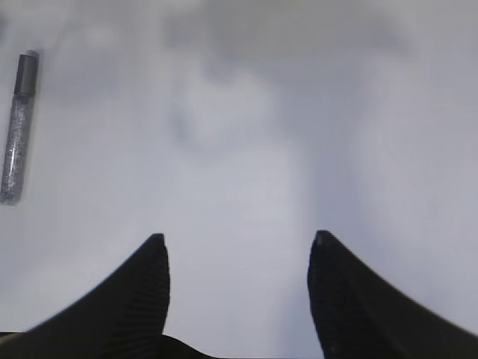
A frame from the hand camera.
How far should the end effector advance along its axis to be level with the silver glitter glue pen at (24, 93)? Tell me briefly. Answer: 20.2 cm or so.
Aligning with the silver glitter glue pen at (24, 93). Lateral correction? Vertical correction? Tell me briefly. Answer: 16.9 cm left and 0.2 cm up, then it's aligned.
